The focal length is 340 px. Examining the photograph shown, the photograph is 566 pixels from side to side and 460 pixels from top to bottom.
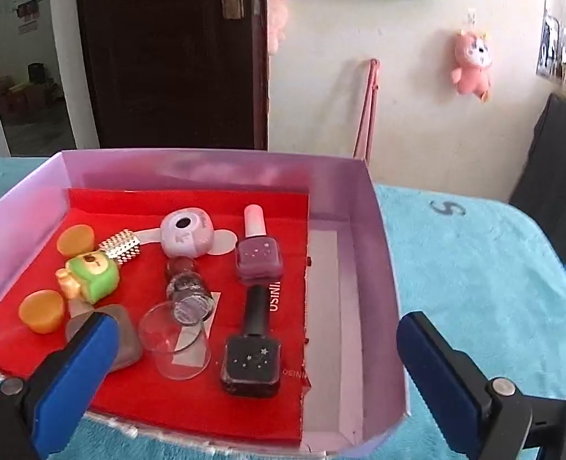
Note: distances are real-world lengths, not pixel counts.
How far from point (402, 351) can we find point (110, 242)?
235 mm

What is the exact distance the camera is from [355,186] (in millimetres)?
292

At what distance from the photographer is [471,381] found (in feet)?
0.225

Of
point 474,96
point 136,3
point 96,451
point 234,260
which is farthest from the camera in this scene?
point 474,96

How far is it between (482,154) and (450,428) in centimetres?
140.6

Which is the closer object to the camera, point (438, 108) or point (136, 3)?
point (136, 3)

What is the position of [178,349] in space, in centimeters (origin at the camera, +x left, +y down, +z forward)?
(6.7, 7.9, 20.4)

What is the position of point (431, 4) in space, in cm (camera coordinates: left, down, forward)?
(-52.7, -75.9, 88.4)

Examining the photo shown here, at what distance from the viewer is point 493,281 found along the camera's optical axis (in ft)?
0.840

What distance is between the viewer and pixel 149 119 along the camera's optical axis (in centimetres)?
109.8

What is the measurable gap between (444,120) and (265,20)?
2.508ft

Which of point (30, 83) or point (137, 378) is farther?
point (30, 83)

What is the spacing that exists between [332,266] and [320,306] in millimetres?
42

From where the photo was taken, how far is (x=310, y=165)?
287 millimetres

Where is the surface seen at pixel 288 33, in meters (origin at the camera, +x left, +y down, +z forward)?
(-0.031, -0.681, 1.030)

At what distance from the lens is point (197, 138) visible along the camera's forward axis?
1.062 metres

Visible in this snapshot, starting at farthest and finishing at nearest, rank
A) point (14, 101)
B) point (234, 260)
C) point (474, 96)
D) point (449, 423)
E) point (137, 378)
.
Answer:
point (14, 101) > point (474, 96) > point (234, 260) > point (137, 378) > point (449, 423)

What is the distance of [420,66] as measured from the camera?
103.1 cm

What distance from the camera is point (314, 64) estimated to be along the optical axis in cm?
109.0

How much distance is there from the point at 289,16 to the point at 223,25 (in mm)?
334

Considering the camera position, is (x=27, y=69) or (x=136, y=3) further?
(x=27, y=69)

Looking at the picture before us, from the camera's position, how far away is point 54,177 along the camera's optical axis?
0.949ft

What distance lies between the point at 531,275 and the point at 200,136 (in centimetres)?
100.4
